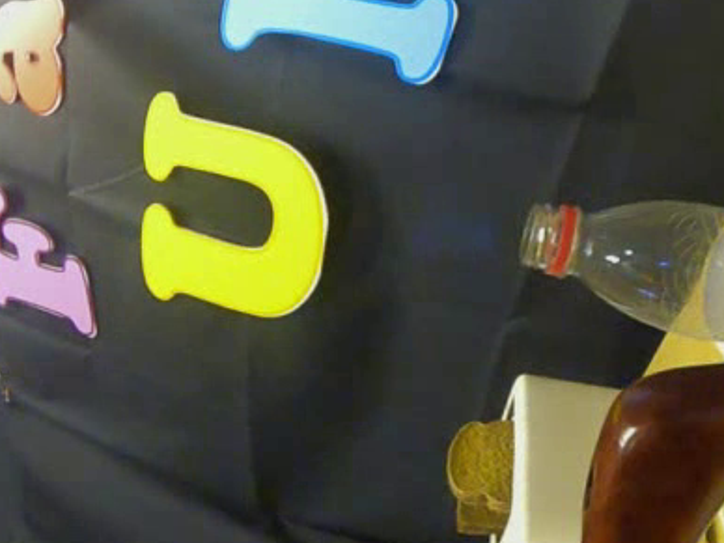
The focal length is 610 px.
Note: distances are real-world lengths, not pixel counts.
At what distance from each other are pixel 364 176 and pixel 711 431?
2.322ft

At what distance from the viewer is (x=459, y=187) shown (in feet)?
2.346

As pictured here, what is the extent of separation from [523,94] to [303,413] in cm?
65.4

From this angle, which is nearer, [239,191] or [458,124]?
[458,124]

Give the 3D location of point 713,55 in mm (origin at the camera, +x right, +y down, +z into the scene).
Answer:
(341, -274, 519)

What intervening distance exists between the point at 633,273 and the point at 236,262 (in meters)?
0.730

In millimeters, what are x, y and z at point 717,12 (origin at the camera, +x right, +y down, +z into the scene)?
(331, -323, 494)

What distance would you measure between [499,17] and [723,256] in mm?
503

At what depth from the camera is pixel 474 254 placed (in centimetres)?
74.9

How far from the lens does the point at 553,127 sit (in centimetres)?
63.6

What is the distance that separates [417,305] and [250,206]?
0.282 metres

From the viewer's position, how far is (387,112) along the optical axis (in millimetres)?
704

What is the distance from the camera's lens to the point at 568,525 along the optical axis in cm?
35.7

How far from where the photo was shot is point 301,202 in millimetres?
797

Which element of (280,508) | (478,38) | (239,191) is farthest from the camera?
(280,508)

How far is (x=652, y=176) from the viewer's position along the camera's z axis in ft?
2.013

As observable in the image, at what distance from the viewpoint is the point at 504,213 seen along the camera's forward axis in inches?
27.91

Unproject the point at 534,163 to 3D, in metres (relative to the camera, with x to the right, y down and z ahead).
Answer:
(0.192, -0.143, 0.664)

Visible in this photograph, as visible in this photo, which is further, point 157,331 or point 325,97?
point 157,331

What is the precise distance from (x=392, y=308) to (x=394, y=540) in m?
0.571

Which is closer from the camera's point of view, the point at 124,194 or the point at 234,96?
the point at 234,96

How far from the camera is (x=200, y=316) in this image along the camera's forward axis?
3.136ft

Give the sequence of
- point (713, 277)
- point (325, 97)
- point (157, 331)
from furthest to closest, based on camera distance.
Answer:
point (157, 331), point (325, 97), point (713, 277)
